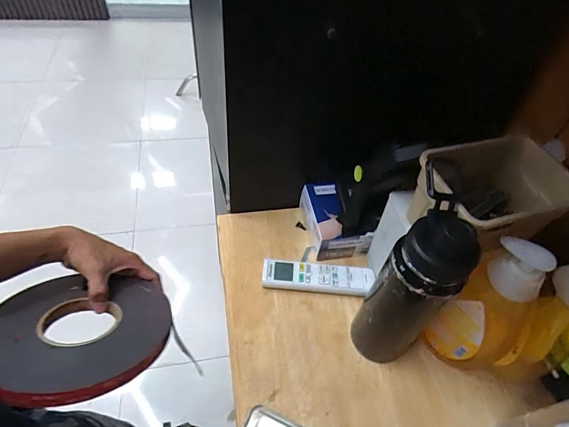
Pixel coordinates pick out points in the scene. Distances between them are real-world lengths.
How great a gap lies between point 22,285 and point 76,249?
0.07 meters

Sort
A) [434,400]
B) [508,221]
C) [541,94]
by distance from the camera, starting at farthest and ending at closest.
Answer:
[541,94], [434,400], [508,221]

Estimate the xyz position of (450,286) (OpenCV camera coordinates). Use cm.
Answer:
(16.1, 7.1, 35.6)

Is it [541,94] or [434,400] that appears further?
[541,94]

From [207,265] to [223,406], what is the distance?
600 millimetres

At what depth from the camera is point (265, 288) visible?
574 millimetres

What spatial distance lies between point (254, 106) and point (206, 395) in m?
1.01

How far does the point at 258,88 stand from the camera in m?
0.54

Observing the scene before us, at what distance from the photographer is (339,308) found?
1.853 feet

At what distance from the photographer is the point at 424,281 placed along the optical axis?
36.3 centimetres

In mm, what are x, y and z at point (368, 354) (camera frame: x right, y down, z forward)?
(118, 198, 515)

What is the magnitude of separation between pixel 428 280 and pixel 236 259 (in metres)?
0.33

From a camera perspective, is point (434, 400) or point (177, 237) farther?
point (177, 237)

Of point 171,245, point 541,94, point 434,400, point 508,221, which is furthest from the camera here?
point 171,245

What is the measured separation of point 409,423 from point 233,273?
323 millimetres

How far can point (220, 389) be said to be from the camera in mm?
1220

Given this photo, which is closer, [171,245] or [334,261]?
[334,261]

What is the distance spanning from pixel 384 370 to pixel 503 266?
0.23 m

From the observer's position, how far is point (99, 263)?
0.45m

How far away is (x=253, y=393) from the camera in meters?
0.48

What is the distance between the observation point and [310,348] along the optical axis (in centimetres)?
52.0

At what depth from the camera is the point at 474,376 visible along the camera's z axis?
51.9 cm

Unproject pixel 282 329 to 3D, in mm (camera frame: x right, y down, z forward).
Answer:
(-2, 170, 538)
